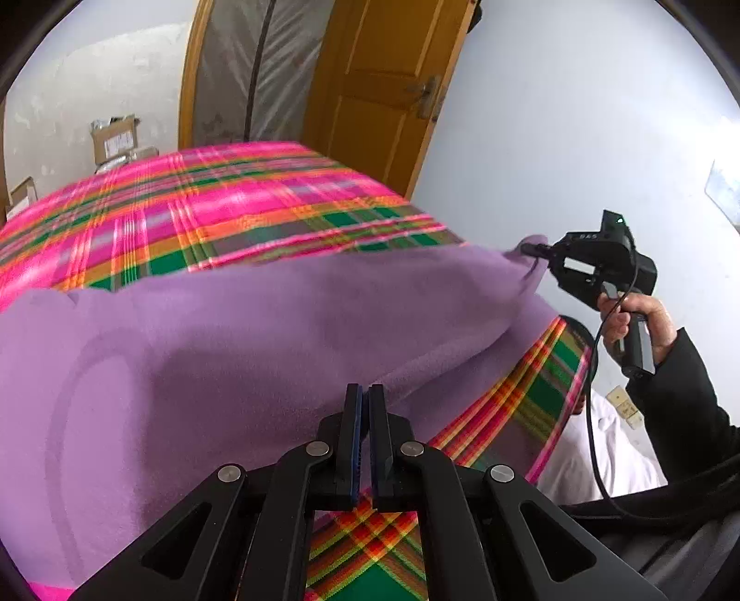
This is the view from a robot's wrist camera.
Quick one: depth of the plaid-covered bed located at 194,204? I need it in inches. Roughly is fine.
about 11 inches
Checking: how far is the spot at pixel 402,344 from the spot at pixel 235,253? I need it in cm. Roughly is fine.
about 17 centimeters
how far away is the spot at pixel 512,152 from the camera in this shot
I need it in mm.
about 891 millimeters
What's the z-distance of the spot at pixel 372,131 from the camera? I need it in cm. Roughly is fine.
about 109 centimeters
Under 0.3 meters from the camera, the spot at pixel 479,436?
yep
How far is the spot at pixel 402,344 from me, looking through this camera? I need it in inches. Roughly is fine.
about 7 inches
